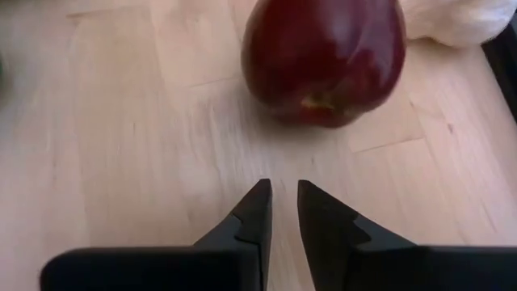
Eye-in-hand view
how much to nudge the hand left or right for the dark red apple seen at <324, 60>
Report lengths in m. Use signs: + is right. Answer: +0.013
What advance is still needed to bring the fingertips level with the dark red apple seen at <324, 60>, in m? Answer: 0.008
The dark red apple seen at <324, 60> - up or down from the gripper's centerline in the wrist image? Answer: up
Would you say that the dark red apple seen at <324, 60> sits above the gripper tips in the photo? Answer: yes
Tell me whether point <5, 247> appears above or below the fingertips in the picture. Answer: below
